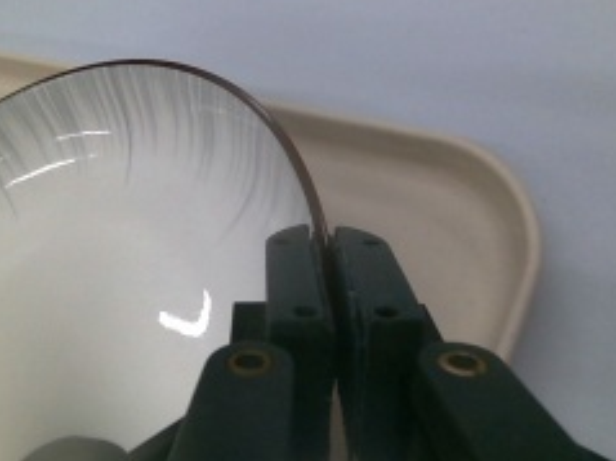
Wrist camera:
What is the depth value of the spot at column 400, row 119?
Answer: It's roughly 17.4 cm from the lens.
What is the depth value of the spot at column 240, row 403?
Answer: It's roughly 6.2 cm from the lens.
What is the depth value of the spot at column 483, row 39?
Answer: It's roughly 18.1 cm from the lens.
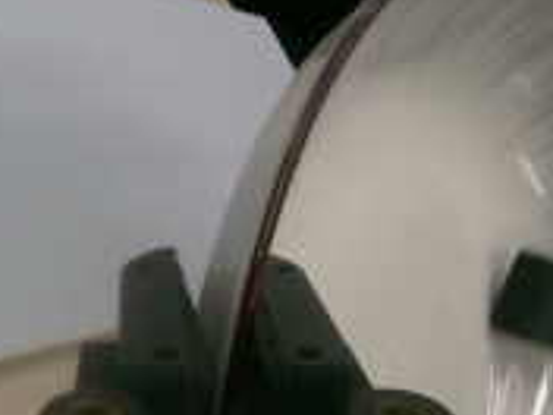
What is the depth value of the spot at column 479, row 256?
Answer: It's roughly 19.9 cm from the lens.
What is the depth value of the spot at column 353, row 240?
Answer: It's roughly 16.7 cm from the lens.
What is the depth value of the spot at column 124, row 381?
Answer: It's roughly 7.5 cm from the lens.
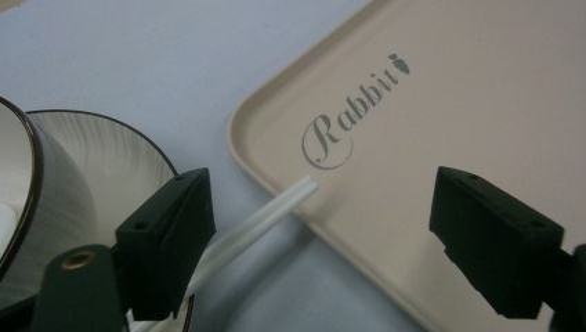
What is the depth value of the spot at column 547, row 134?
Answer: It's roughly 16.8 cm from the lens.
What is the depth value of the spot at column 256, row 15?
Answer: It's roughly 23.6 cm from the lens.
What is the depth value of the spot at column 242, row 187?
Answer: It's roughly 16.3 cm from the lens.
